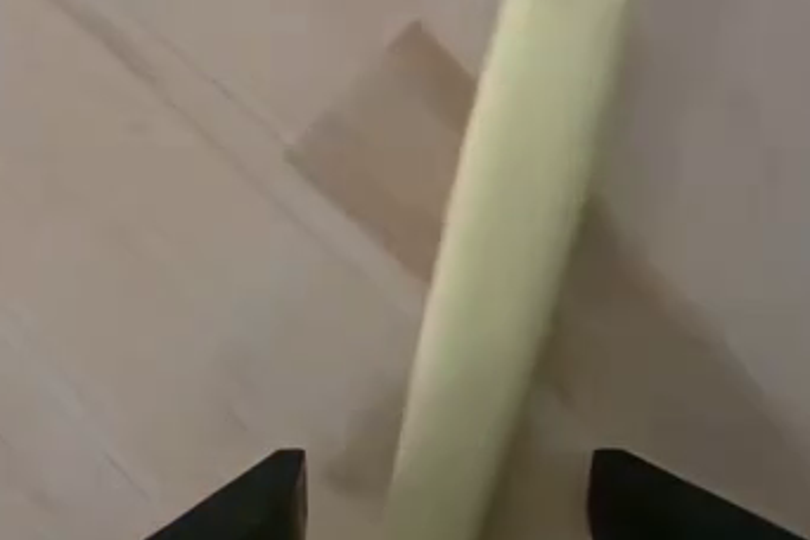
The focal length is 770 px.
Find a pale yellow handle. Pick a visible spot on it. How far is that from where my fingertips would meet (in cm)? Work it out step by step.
Where the fingertips would meet: at (459, 486), depth: about 11.0 cm
Pale yellow handle: at (550, 65), depth: about 10.9 cm
Ahead = object depth - fingertip depth = 10.9 - 11.0 = -0.1 cm
Right of the fingertips: about 1.3 cm
Down from the fingertips: about -6.0 cm
Straight-line distance = sqrt(ahead^2 + right^2 + down^2) = sqrt((-0.1)^2 + 1.3^2 + (-6.0)^2) = 6.1 cm
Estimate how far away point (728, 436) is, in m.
0.11
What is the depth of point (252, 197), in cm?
12.3
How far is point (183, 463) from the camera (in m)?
0.12
